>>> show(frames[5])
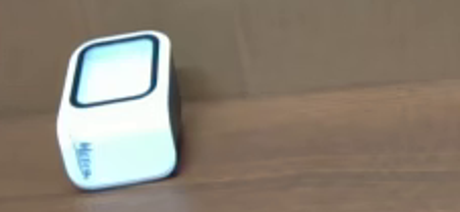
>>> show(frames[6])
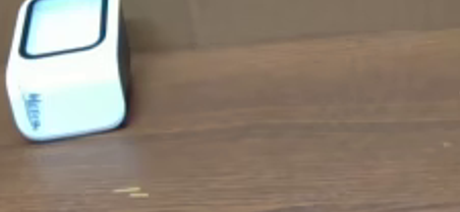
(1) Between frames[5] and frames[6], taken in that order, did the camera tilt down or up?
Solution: Down.
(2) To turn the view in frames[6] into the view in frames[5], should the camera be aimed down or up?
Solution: Up.
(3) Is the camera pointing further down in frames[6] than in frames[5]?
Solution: Yes.
